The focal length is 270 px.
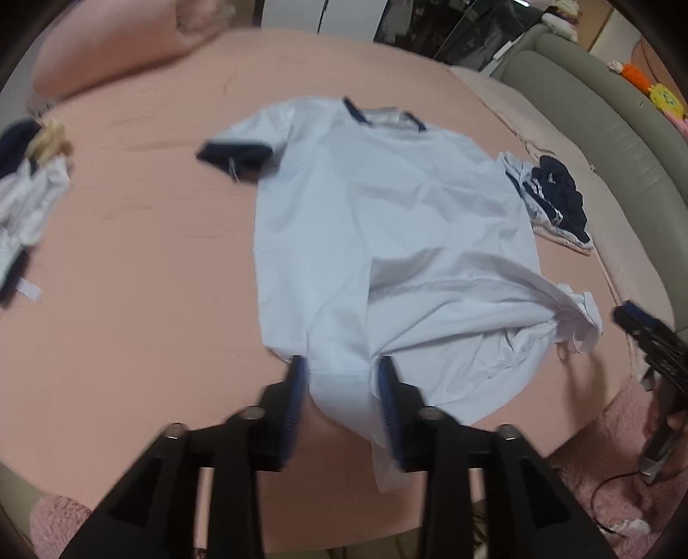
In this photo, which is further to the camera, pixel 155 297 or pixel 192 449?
pixel 155 297

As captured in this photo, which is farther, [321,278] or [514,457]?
[321,278]

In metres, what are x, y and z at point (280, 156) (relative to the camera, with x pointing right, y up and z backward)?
(-0.067, 0.148, -0.256)

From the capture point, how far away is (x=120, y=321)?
0.158 m

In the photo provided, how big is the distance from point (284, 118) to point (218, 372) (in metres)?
0.296

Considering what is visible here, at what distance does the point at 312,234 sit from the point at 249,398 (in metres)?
0.139

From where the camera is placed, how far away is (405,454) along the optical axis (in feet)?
0.217

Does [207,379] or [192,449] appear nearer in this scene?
[192,449]

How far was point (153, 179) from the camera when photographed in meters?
0.225

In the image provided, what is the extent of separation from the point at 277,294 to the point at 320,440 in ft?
0.364

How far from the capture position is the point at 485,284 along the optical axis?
0.206m

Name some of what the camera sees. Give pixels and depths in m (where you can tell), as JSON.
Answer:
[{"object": "pink bed", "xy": [129, 258], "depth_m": 0.182}, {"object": "pale blue-white T-shirt", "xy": [379, 224]}]

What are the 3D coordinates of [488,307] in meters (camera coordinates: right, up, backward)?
(0.124, -0.012, -0.200)

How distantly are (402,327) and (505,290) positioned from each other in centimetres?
11.1

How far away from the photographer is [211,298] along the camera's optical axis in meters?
0.187

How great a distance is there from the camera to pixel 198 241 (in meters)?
0.206

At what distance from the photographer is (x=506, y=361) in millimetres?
195

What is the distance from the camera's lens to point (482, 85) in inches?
30.20
